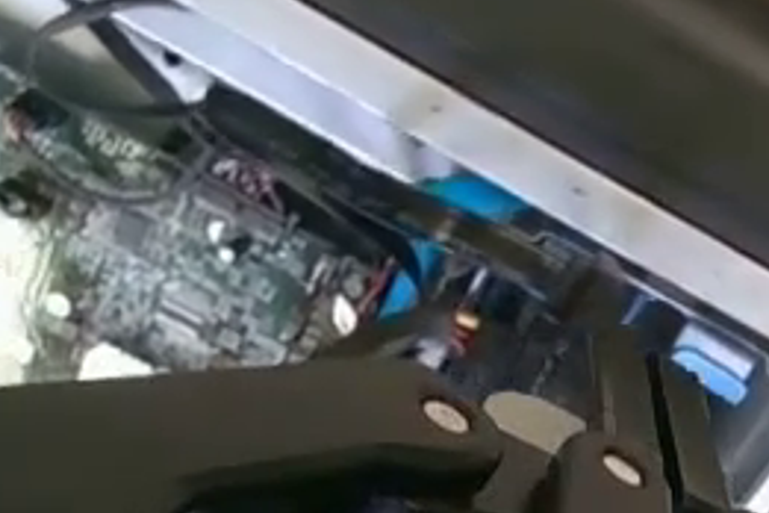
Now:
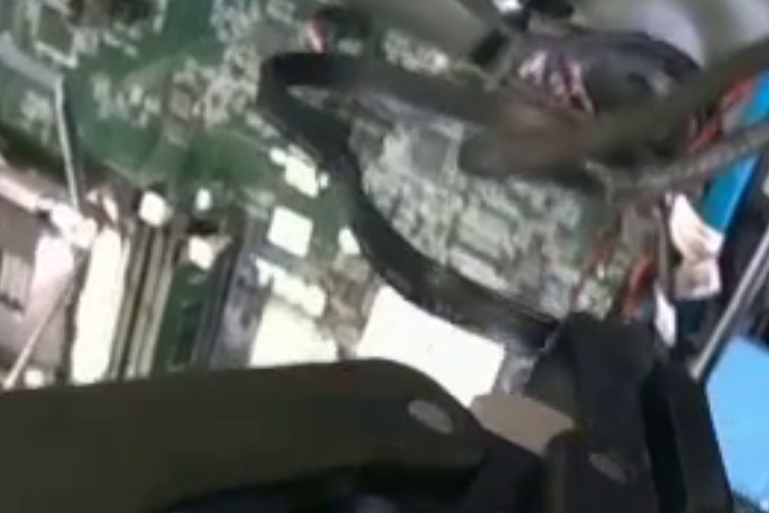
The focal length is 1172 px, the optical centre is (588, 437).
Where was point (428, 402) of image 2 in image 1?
on the gripper
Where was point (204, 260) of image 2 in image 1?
out of view
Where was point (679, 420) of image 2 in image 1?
on the gripper
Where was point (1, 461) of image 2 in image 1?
on the gripper
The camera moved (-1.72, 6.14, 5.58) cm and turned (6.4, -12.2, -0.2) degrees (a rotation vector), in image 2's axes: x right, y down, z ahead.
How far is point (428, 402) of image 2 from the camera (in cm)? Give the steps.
Match in image 1: it moves with the camera, so can't triangulate
Depth by eye ~ 11.4 cm
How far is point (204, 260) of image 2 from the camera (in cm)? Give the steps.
Match in image 1: out of view, so can't triangulate
Depth by eye ~ 36.9 cm
